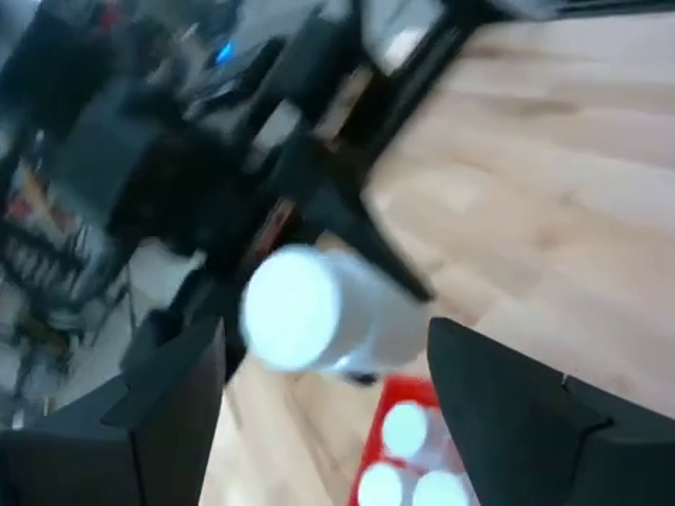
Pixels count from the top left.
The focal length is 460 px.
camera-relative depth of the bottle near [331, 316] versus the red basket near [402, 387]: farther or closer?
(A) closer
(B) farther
A
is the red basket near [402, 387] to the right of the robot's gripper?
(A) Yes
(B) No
A
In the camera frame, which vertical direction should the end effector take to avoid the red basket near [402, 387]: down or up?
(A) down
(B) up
B
